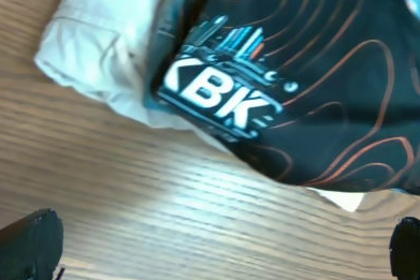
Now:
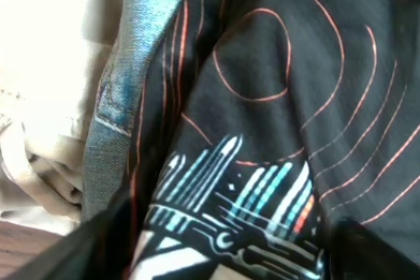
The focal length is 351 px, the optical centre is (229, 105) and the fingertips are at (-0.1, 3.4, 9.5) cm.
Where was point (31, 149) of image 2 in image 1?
[130, 50]
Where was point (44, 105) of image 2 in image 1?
[135, 26]
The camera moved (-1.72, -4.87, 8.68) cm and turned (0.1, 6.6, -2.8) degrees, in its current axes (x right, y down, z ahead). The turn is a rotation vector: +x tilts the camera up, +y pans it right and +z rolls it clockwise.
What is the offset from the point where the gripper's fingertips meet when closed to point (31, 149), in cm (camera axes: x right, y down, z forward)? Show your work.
Match in image 1: (130, 50)
Lens distortion: small
Corrected for the turn = (130, 50) rotated by (-0.1, -6.6, 2.8) degrees = (88, 42)
Shift in y = 42 − 149 = -107 px
Pixels from centre = 42 − 105 = -63 px
Depth = (focal length × move down − pixels from centre × move ahead) ÷ shift = (351 × (-4.87) − (-63) × 8.68) ÷ (-107) = (-1709.37 − (-546.84)) ÷ (-107) = -1162.53 ÷ (-107) = 10.9 cm
Right of the camera = (x − centre x) × depth ÷ focal length = (31 − 229) × 10.9 ÷ 351 = -6.1 cm
Down from the camera = (y − centre y) × depth ÷ focal length = (149 − 105) × 10.9 ÷ 351 = 1.4 cm
Offset = (right, down, depth) − fingertips = (-6.1, 1.4, 10.9) − (-0.1, 3.4, 9.5) = (-6.0, -2.0, 1.4) cm
Between the fingers? no
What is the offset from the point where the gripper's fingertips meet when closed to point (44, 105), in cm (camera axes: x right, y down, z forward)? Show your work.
Match in image 1: (135, 26)
Lens distortion: small
Corrected for the turn = (135, 26) rotated by (-0.1, -6.6, 2.8) degrees = (94, 18)
Shift in y = 18 − 105 = -87 px
Pixels from centre = 18 − 105 = -87 px
Depth = (focal length × move down − pixels from centre × move ahead) ÷ shift = (351 × (-4.87) − (-87) × 8.68) ÷ (-87) = (-1709.37 − (-755.16)) ÷ (-87) = -954.21 ÷ (-87) = 11.0 cm
Right of the camera = (x − centre x) × depth ÷ focal length = (44 − 229) × 11.0 ÷ 351 = -5.8 cm
Down from the camera = (y − centre y) × depth ÷ focal length = (105 − 105) × 11.0 ÷ 351 = 0.0 cm
Offset = (right, down, depth) − fingertips = (-5.8, 0.0, 11.0) − (-0.1, 3.4, 9.5) = (-5.7, -3.4, 1.5) cm
Between the fingers? no
